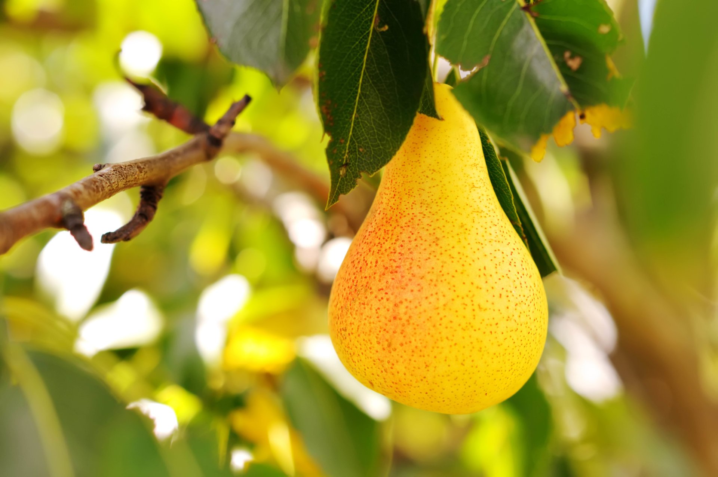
The z-distance from the camera to the spot at (x=619, y=92) is 0.204 m.
Looking through the camera, the dark green leaf seen at (x=531, y=225) is about 0.240 m away.
The camera's distance to the blurred green leaf seen at (x=500, y=185) comes out to 0.237 m.
The pear seen at (x=438, y=279) and the blurred green leaf seen at (x=500, y=185) sit about 0.049 m from each other.
The z-distance from the camera to the pear seen at (x=438, y=279) is 0.206 m.
The spot at (x=538, y=121) has a depth from the camera of 0.209 m.
The range from the camera to the spot at (x=587, y=95) is 0.210 m.
The camera's distance to the spot at (x=443, y=213) comes out to 0.221 m.
